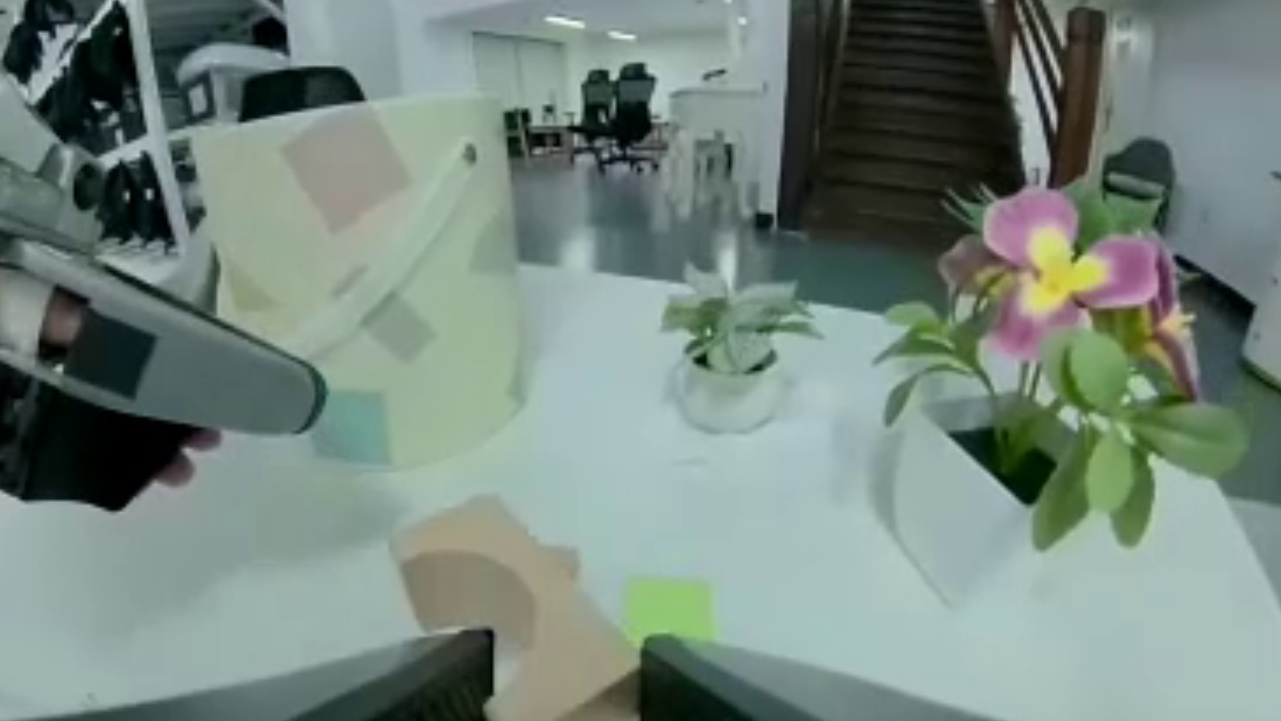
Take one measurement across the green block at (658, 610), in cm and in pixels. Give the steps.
Real size ≈ 3.0 cm
Edges: (624, 610), (715, 610)
Size in pixels = 715 − 624 = 91 px
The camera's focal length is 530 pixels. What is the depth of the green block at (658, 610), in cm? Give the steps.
Depth = focal length × real size / size in pixels = 530 × 3.0 / 91 = 17.5 cm
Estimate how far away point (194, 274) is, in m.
1.100
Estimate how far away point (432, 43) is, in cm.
535.4
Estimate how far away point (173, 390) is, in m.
0.129
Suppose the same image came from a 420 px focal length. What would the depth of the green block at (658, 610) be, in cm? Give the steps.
Depth = focal length × real size / size in pixels = 420 × 3.0 / 91 = 13.8 cm
